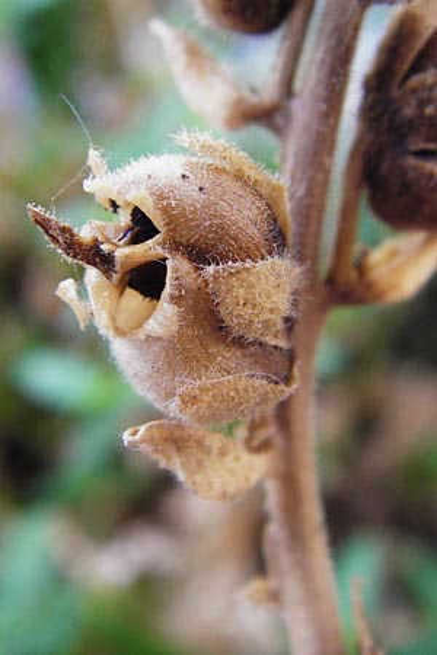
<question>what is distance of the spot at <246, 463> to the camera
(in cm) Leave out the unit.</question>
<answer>5.8</answer>
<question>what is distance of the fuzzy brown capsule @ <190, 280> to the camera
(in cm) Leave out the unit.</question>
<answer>4.9</answer>
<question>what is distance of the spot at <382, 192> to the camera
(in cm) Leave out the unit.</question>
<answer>5.9</answer>
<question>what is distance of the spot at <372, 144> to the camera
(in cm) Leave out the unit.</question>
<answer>5.8</answer>
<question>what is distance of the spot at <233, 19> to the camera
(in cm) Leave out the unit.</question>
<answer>6.0</answer>
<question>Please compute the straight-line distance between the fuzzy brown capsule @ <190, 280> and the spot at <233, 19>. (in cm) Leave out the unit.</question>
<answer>1.7</answer>
